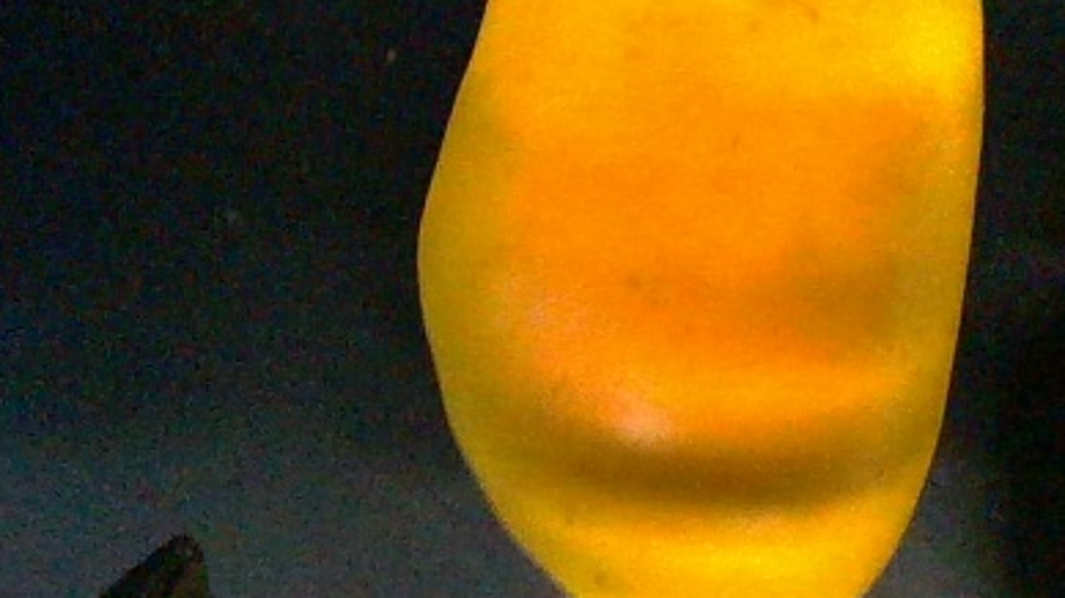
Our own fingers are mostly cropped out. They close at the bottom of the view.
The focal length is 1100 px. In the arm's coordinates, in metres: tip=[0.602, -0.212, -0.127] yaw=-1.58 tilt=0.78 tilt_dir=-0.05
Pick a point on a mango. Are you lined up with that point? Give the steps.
Mango: at (704, 163)
Where the gripper would land if lowered straight down: (636, 588)
Error right in the image ≈ 0.006 m
Error up in the image ≈ 0.041 m
Image right, in the arm's axes = (cos(yaw), sin(yaw)) = (cos(-1.58), sin(-1.58)) = (-0.009, -1.000)
Image up, in the arm's axes = (-sin(yaw), cos(yaw)) = (1.000, -0.009)
Move = error right * image right + error up * image up = 0.006 * (-0.009, -1.000) + 0.041 * (1.000, -0.009) = (0.041, -0.006) m
Goal = tip + move = (0.602, -0.212) + (0.041, -0.006) = (0.643, -0.218) m
Length of the move = sqrt(0.041^2 + (-0.006)^2) = 0.041 m
Lined up (within 0.02 m)? 0.041 >= 0.02, so no
